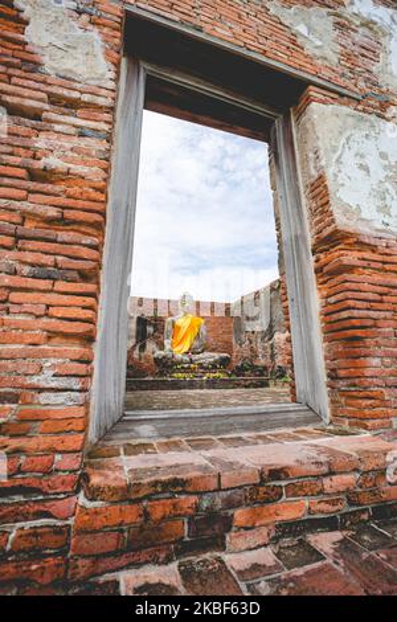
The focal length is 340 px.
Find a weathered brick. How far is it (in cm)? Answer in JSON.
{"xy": [269, 514], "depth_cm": 130.7}
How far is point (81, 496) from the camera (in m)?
1.223
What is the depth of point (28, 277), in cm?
137.0
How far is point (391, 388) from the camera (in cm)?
182.5
